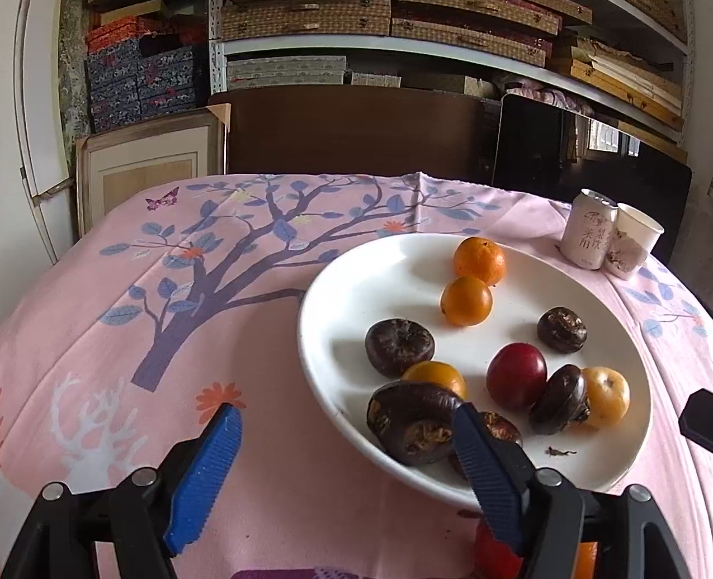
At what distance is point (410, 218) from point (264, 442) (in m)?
0.32

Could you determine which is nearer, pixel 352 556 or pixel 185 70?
pixel 352 556

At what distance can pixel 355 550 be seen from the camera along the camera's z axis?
0.412 feet

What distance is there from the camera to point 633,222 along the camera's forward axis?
0.31 meters

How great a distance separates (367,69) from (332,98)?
0.20m

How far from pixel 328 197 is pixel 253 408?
32.9 cm

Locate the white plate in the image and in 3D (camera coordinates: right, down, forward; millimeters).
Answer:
[329, 294], at (-19, 4, 237)

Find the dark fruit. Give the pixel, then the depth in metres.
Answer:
(412,420), 0.138 metres

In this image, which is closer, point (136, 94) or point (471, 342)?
point (471, 342)

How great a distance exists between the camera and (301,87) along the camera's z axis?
3.096ft

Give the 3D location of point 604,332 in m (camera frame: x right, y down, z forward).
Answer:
(0.207, 0.030, 0.230)

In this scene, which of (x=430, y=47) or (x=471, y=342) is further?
(x=430, y=47)

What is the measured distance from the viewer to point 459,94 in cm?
94.5

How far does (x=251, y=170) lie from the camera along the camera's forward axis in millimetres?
1049

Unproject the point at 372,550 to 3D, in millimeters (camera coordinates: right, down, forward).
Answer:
(8, 120, 126)

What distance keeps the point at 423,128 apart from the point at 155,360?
1.03m

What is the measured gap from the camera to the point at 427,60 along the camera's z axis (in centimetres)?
99.9

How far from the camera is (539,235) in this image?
1.387 ft

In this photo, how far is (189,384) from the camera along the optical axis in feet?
0.64
